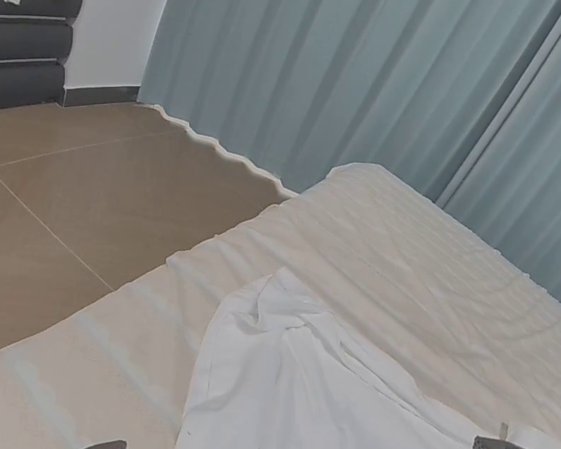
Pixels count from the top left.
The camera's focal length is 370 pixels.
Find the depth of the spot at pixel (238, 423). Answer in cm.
about 29 centimetres
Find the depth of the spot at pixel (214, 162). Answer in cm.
about 172 centimetres
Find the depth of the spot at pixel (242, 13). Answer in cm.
about 156 centimetres
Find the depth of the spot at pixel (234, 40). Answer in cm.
about 162 centimetres
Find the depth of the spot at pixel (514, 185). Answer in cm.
about 125 centimetres
